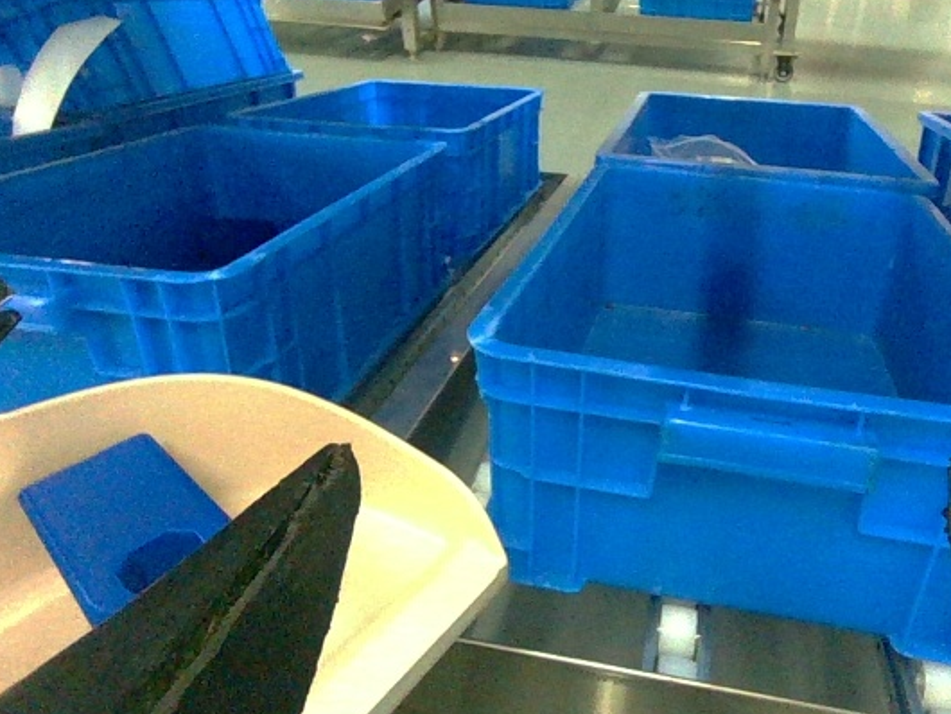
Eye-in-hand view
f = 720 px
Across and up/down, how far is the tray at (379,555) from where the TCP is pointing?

Left 3.6 inches, down 6.1 inches

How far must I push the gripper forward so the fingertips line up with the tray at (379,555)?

Around 4.6 inches

